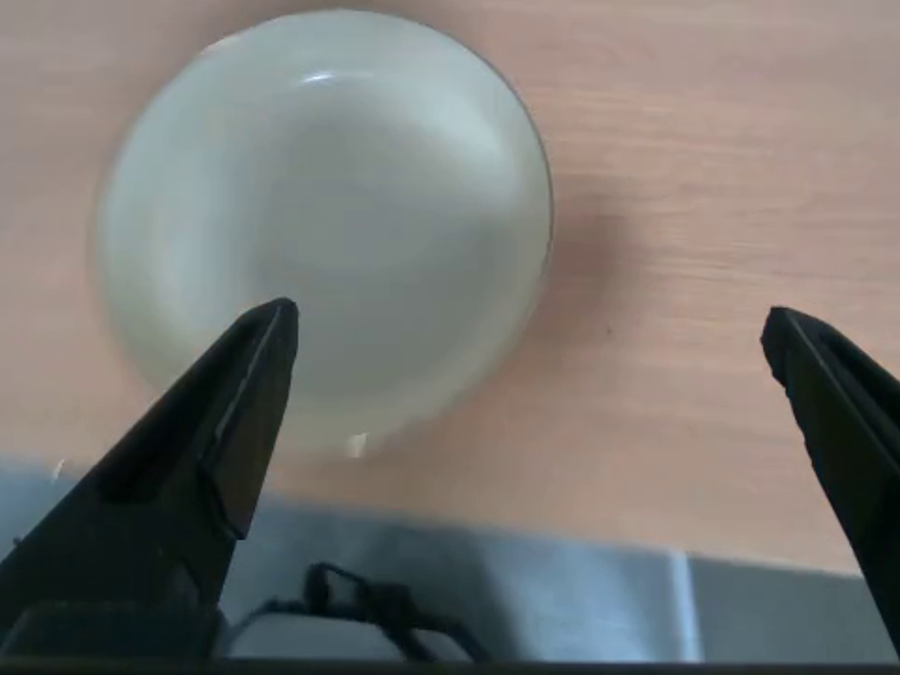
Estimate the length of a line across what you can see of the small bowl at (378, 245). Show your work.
Physical size ≈ 15.1 cm
Endpoints: (127, 135), (529, 311)
Apparent size = √((529 − 127)² + (311 − 135)²) = 439 px
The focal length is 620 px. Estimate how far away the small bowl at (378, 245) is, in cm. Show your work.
Distance from the camera = focal length × physical size ÷ apparent size = 620 × 15.1 ÷ 439 = 21.3 cm
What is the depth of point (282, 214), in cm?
23.0
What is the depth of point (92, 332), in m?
0.233
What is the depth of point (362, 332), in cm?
21.9
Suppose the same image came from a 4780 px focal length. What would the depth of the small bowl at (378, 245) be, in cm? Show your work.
Distance from the camera = focal length × physical size ÷ apparent size = 4780 × 15.1 ÷ 439 = 164.4 cm
